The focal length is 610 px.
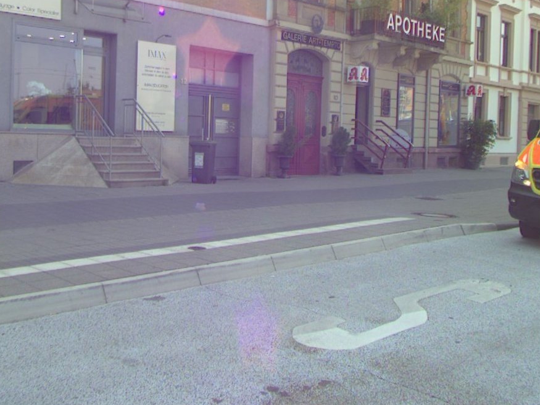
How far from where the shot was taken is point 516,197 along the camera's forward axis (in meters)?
8.92

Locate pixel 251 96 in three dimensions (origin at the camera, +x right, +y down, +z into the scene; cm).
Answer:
(-56, -305, 1832)

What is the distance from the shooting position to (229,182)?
51.1 feet

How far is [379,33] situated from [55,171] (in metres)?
12.4

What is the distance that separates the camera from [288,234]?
7.39 metres

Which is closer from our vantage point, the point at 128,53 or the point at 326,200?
the point at 326,200

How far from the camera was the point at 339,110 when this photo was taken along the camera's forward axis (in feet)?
69.1

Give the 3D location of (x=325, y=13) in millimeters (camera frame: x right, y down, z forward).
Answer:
(1813, -5960, 20023)

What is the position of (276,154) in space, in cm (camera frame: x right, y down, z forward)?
(18, -141, 1890)

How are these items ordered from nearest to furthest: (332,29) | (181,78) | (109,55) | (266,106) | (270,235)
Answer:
(270,235), (109,55), (181,78), (266,106), (332,29)

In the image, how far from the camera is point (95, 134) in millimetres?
13939

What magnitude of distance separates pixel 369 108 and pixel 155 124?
9.91 meters

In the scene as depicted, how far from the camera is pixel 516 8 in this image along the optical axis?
30.9 metres

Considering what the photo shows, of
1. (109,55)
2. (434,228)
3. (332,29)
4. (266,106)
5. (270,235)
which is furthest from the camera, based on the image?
(332,29)

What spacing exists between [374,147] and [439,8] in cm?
619

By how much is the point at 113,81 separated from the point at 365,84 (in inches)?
441

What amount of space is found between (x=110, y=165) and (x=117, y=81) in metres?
2.83

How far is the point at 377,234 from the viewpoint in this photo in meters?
7.71

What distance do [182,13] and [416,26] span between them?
10058 millimetres

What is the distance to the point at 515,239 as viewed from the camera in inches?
347

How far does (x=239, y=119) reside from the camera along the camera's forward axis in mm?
18589

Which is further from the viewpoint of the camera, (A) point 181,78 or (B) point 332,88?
(B) point 332,88
